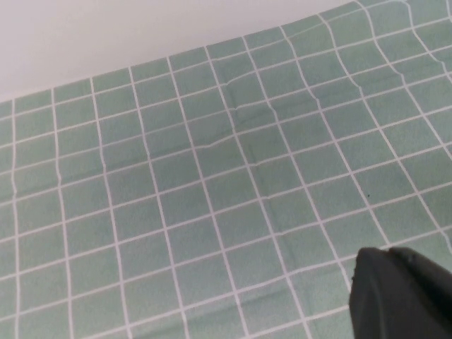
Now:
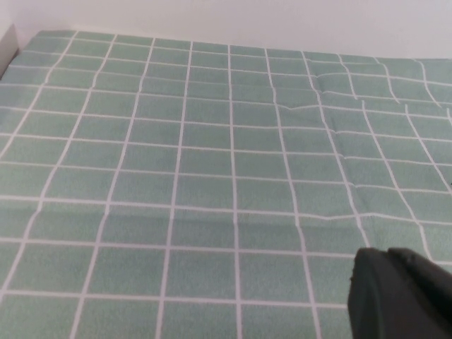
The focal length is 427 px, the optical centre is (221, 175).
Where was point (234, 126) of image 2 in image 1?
[160, 194]
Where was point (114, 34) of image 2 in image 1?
[12, 101]
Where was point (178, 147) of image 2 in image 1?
[115, 244]
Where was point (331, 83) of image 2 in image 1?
[241, 89]
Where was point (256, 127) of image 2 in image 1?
[180, 187]
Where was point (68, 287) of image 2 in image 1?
out of view
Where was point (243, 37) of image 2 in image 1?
[140, 56]
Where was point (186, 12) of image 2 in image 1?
[72, 57]
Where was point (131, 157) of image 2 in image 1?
[76, 276]
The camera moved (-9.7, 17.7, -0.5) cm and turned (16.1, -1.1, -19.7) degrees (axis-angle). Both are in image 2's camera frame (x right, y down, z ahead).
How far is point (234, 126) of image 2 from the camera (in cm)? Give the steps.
Same point in image 1: (160, 194)
Lens distortion: small
With the camera's turn undone = (160, 194) rotated by (-16.1, 1.1, 19.7) degrees = (142, 294)
Disparity in y = 294 − 126 = 168 px
Pixels from centre = 294 − 175 = 119 px
Depth = (focal length × move down − pixels from centre × move ahead) / disparity = (427 × 17.7 − 119 × (-0.5)) / 168 = (7557.9 − (-59.5)) / 168 = 7617.4 / 168 = 45.3 cm
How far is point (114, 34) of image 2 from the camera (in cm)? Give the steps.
Same point in image 1: (12, 101)
Lens distortion: small
With the camera's turn undone = (12, 101) rotated by (-16.1, 1.1, 19.7) degrees = (44, 157)
Disparity in y = 157 − 34 = 123 px
Pixels from centre = 157 − 175 = -18 px
Depth = (focal length × move down − pixels from centre × move ahead) / disparity = (427 × 17.7 − (-18) × (-0.5)) / 123 = (7557.9 − 9) / 123 = 7548.9 / 123 = 61.4 cm
